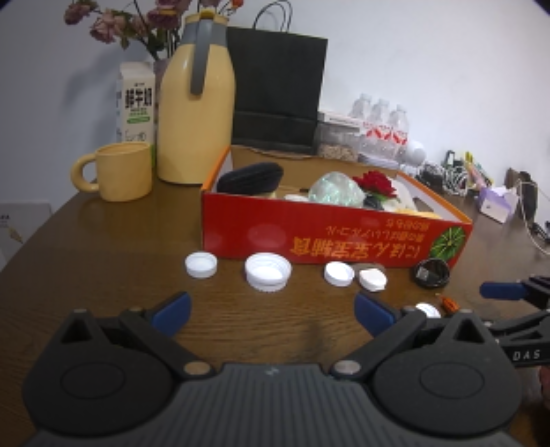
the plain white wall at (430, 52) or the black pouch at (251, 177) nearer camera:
The black pouch.
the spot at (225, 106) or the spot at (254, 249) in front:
The spot at (254, 249).
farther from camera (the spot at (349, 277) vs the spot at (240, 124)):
The spot at (240, 124).
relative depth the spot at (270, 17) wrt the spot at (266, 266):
266 mm.
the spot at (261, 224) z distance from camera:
234 mm.
